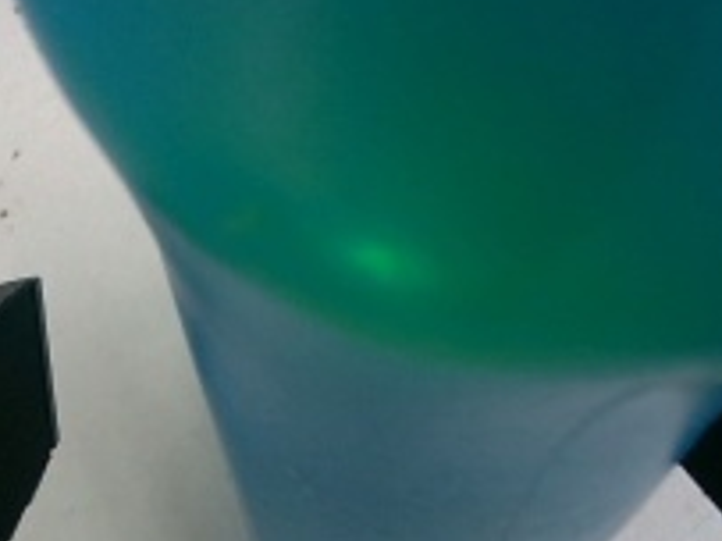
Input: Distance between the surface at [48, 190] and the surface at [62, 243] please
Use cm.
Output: 2.0 centimeters
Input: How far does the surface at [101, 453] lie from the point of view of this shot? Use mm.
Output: 175 millimeters
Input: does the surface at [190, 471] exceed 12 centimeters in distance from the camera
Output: yes
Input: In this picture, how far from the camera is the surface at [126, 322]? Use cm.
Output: 19.3 centimeters
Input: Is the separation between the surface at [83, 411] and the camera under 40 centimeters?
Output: yes
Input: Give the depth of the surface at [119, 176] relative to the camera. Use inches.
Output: 8.4 inches
